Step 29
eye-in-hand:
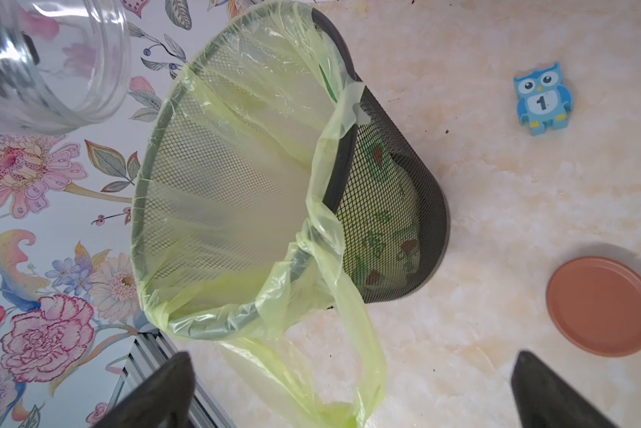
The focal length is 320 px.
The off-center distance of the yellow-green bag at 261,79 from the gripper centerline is 9 cm to the left.
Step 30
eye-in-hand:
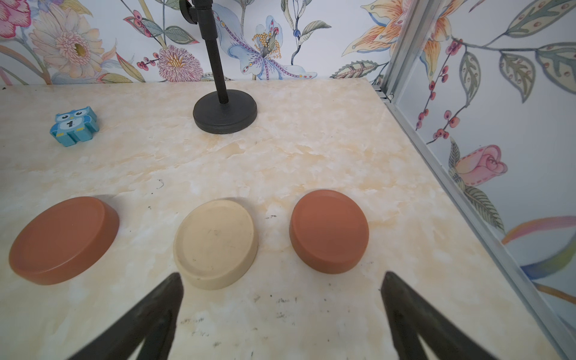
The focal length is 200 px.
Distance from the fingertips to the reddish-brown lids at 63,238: 24 cm.
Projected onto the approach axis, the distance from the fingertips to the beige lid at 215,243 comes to 9 cm.
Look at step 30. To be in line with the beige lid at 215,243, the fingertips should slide 7 cm to the left.
